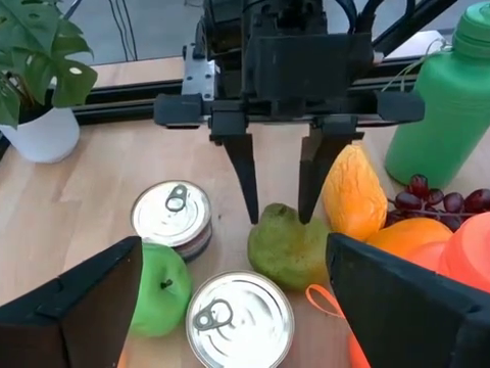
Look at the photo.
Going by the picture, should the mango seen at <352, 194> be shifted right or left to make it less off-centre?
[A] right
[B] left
B
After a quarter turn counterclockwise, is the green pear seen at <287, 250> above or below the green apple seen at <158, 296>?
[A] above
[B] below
A
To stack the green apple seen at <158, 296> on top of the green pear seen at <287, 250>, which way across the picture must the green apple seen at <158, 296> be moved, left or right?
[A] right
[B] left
A
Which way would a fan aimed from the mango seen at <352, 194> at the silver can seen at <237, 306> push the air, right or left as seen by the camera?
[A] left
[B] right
A
